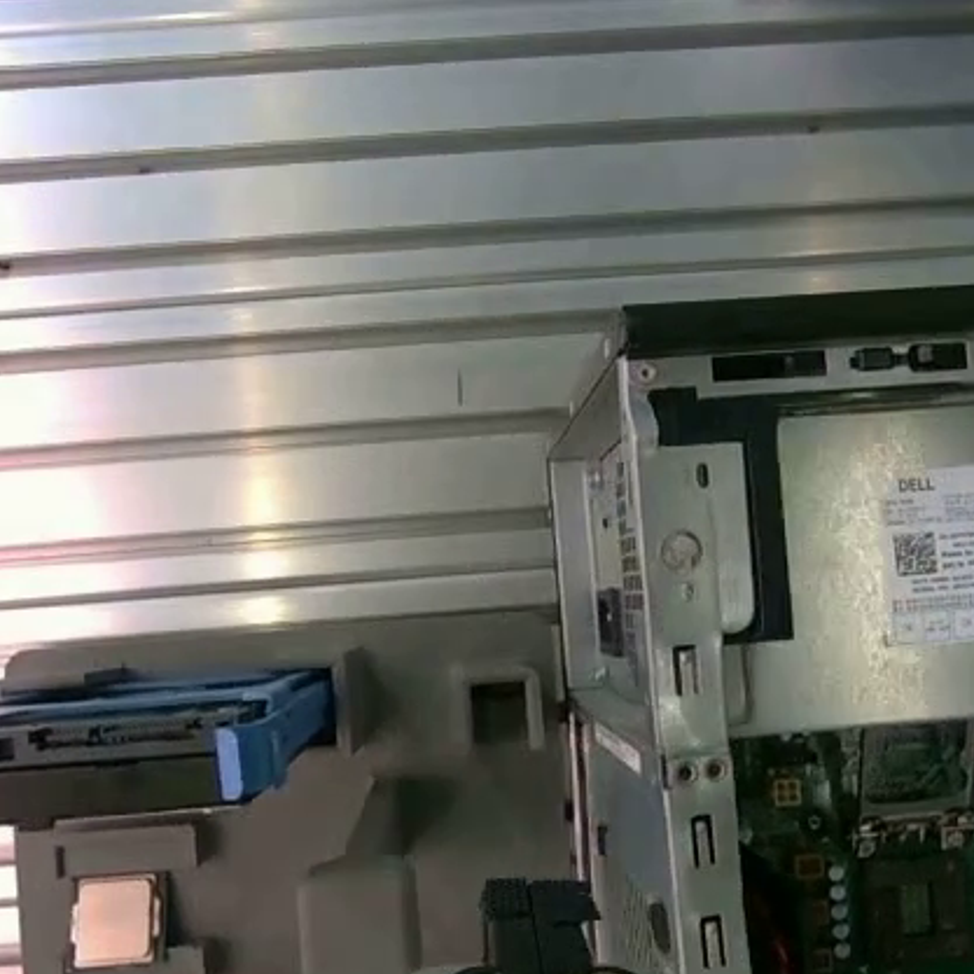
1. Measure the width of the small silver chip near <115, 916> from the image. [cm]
Around 3.3cm.
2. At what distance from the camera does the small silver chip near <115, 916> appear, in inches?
Around 13.9in.
